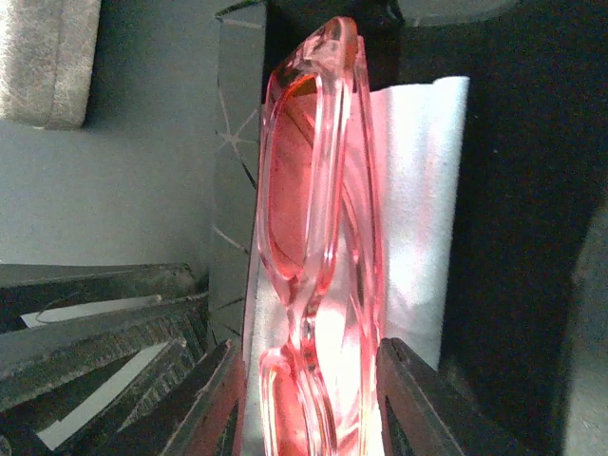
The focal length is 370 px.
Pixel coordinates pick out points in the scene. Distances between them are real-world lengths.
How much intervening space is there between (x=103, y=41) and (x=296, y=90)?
0.110 m

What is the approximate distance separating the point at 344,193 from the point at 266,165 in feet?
0.075

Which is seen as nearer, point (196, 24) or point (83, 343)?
point (83, 343)

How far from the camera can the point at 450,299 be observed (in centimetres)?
10.8

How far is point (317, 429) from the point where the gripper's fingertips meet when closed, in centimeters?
2.3

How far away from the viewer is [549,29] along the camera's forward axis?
0.298 ft

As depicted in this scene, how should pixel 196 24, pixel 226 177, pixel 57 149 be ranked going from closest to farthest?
pixel 226 177 < pixel 196 24 < pixel 57 149

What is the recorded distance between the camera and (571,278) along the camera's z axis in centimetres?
9.4

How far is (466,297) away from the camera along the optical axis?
0.348 feet

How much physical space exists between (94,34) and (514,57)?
0.520ft

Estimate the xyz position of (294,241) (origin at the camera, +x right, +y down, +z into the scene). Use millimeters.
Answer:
(-1, 4, 105)

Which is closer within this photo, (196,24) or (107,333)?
(107,333)

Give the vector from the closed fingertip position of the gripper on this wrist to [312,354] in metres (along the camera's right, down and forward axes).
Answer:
(0.000, 0.001, 0.005)

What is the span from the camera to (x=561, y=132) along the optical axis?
92 mm

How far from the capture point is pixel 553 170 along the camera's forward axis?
94 millimetres

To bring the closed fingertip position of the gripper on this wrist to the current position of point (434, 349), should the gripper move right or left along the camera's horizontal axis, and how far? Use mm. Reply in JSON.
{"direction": "right", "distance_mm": 37}

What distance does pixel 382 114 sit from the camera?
104 mm

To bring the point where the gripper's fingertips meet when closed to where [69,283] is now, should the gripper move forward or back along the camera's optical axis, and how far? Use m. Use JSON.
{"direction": "forward", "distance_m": 0.026}

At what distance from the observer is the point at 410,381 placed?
0.224ft

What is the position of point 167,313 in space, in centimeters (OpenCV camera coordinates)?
(-4.0, 2.5, 11.2)

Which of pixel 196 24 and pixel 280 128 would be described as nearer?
pixel 280 128

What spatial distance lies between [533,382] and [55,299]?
0.480 ft

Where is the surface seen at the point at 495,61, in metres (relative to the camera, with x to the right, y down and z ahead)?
(0.051, -0.044, 0.097)

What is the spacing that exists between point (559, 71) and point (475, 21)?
0.025 metres

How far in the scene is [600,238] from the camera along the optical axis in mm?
91

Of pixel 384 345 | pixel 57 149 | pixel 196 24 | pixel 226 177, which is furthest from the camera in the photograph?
pixel 57 149

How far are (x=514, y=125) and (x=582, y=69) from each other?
1.8cm
